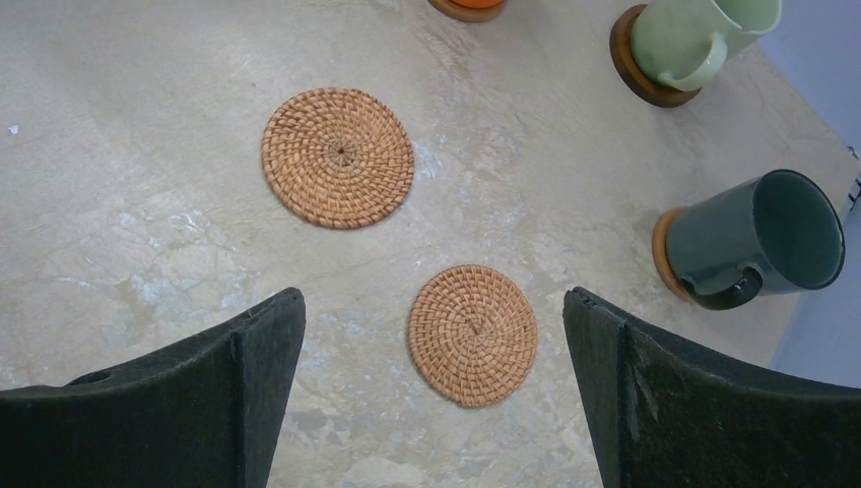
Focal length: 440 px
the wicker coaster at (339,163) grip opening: 0.10 metres
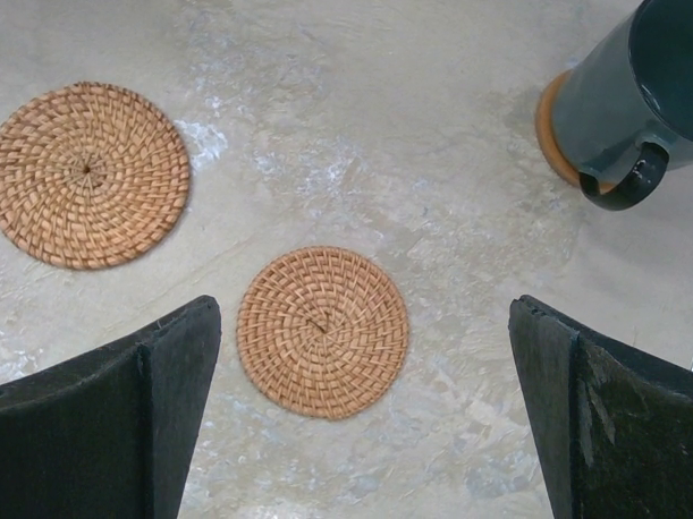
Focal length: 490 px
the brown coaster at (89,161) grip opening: 0.11 metres
